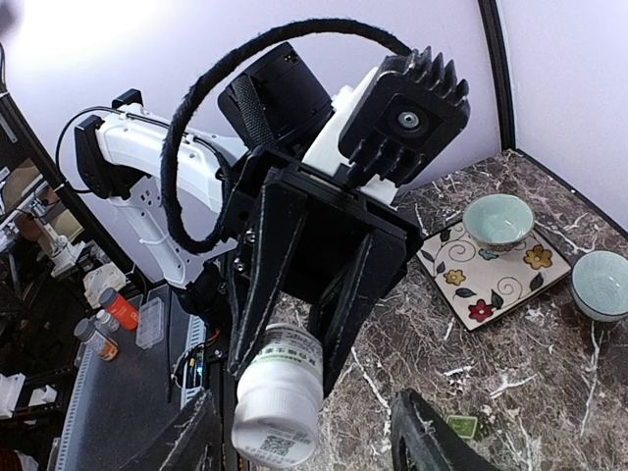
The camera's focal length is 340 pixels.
The point at (251, 96) appears at a camera distance of 21 cm.
Of the two, the point at (316, 126) and the point at (16, 210), the farther is the point at (16, 210).
In camera coordinates, the point at (524, 398) has a depth of 33 cm.
